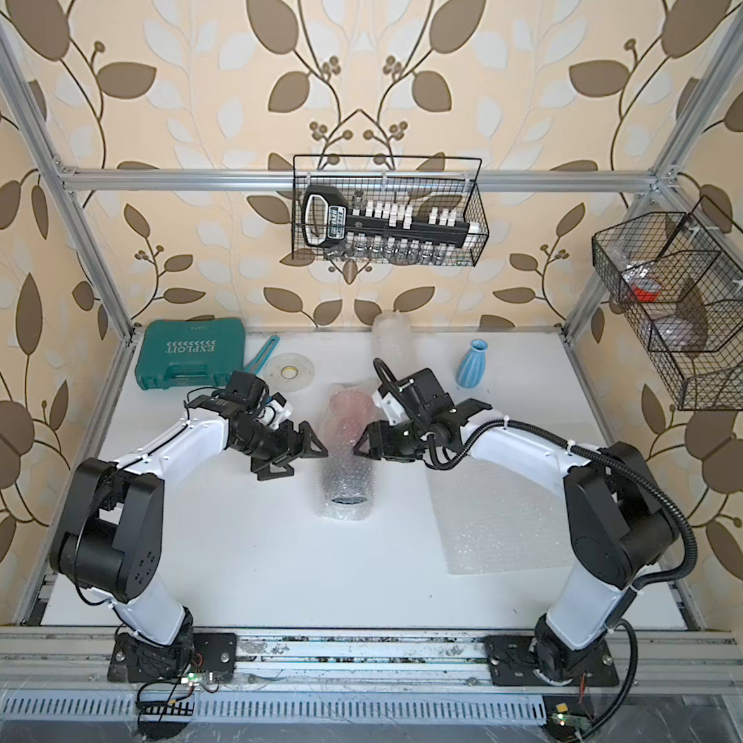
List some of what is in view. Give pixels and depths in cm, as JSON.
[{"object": "black socket bit holder", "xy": [329, 217], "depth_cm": 85.7}, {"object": "red item in basket", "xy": [646, 297], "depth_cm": 83.0}, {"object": "aluminium front rail", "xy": [5, 657], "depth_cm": 77.1}]
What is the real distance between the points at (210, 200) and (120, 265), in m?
0.298
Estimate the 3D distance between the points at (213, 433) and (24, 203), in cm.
60.0
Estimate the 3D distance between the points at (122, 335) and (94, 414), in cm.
24.1
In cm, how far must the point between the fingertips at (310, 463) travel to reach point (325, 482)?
4.5
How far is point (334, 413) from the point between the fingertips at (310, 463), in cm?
13.3
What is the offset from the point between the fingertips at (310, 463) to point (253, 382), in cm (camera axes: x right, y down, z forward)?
-9.3, -15.2, -10.0
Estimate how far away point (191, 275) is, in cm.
112.6
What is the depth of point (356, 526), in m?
0.899
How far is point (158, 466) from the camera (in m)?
0.515
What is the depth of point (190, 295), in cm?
118.1
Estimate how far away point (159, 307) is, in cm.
120.8
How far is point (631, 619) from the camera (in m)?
0.685
